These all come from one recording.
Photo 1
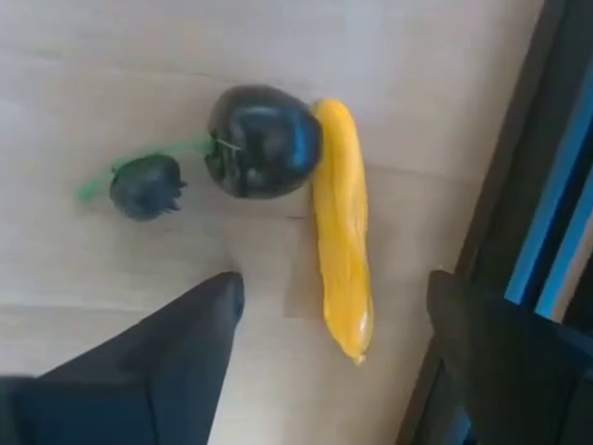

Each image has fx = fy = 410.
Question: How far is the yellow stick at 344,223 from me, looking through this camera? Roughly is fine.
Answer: 11 cm

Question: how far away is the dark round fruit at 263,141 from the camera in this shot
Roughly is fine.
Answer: 9 cm

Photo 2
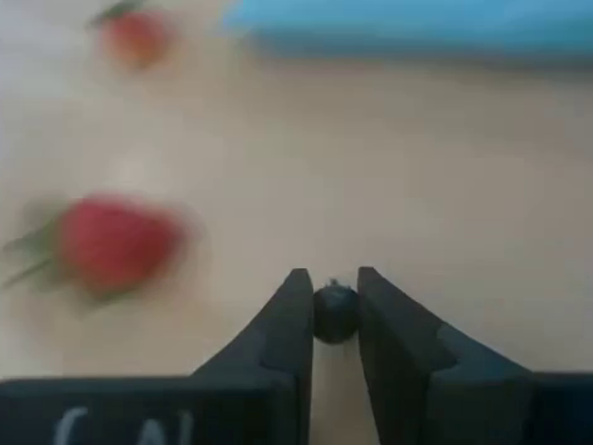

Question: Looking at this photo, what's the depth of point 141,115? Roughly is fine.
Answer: 19 cm

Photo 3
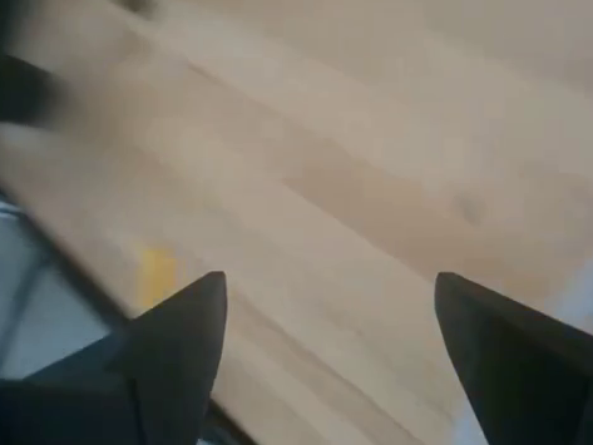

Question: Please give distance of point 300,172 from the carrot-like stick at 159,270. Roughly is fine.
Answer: 16 cm

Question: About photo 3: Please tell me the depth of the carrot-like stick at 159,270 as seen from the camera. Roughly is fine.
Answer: 37 cm

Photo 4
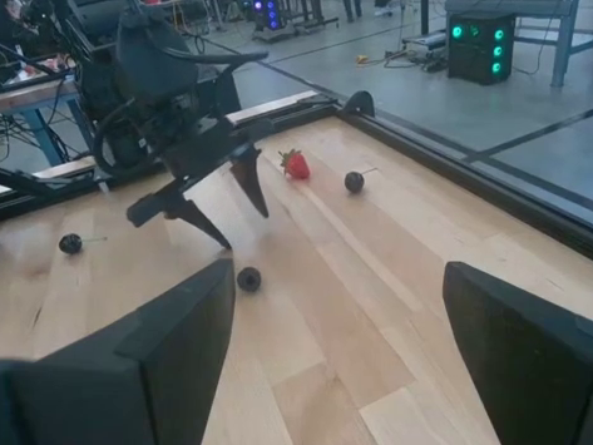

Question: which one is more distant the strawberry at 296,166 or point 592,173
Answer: point 592,173

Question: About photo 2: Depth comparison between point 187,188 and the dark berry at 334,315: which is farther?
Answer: point 187,188

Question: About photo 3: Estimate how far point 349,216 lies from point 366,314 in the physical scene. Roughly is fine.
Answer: 7 cm

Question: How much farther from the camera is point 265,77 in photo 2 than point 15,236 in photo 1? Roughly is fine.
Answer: 6 cm

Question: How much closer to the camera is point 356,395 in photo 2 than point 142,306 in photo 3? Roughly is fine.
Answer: 27 cm

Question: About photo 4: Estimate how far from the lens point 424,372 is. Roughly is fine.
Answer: 28 cm

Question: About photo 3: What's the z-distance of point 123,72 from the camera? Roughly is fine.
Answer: 42 cm

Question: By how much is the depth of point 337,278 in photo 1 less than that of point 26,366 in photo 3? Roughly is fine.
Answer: 35 cm

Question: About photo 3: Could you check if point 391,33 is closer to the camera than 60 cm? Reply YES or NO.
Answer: YES

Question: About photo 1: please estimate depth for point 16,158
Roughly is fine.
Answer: 9 cm

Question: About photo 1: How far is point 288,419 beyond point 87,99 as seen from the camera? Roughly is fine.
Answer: 4 cm

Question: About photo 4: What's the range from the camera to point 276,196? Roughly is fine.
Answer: 53 cm

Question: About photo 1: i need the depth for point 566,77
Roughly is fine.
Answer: 11 cm

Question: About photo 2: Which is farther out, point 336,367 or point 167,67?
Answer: point 167,67

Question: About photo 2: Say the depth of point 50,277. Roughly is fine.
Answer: 18 cm

